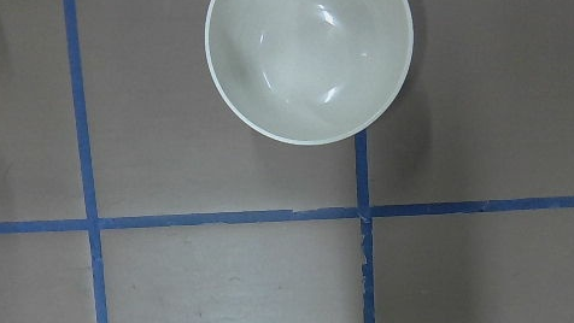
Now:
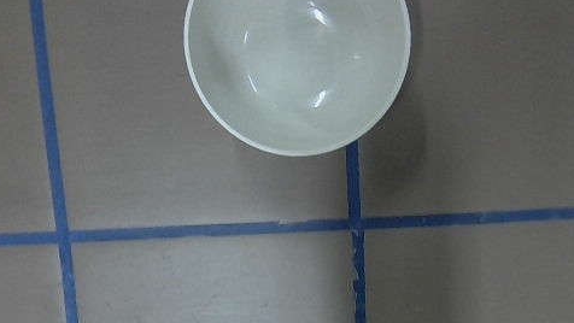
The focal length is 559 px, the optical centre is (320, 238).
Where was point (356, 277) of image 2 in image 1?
[364, 262]
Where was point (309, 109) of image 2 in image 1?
[319, 104]
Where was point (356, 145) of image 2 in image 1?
[364, 137]
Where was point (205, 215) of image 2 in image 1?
[224, 203]
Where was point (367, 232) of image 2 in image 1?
[375, 219]
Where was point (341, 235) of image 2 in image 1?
[351, 222]
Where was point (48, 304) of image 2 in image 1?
[79, 286]
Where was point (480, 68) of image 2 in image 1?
[481, 64]
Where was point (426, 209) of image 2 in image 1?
[430, 197]
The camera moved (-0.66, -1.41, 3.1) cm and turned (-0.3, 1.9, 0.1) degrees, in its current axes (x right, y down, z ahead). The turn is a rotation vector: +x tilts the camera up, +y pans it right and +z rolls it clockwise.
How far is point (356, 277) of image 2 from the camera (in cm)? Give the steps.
Same point in image 1: (364, 262)
Lens distortion: small
Without the rotation = (364, 262) rotated by (0.3, -1.9, -0.1) degrees = (345, 259)
Parallax in y = 259 - 277 = -18 px
Pixels from centre = 259 - 238 = 21 px
Depth = (focal length * move down - pixels from centre * move ahead) / parallax = (559 * (-1.41) - 21 * 3.1) / (-18) = (-788.19 - 65.1) / (-18) = -853.29 / (-18) = 47.4 cm
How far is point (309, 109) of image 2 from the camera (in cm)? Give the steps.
Same point in image 1: (319, 104)
Lens distortion: small
Without the rotation = (319, 104) rotated by (0.3, -1.9, -0.1) degrees = (300, 101)
Parallax in x = 300 - 309 = -9 px, too small to triangulate
Depth by eye ≈ 44.3 cm
